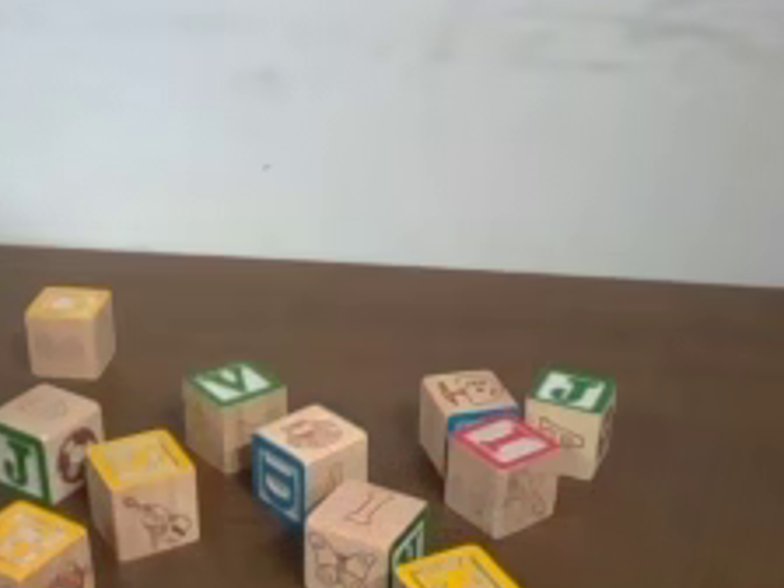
object width the green-faced cube seen at [232, 397]: 3.6 centimetres
the green-faced cube seen at [232, 397] z distance from camera: 43.4 centimetres
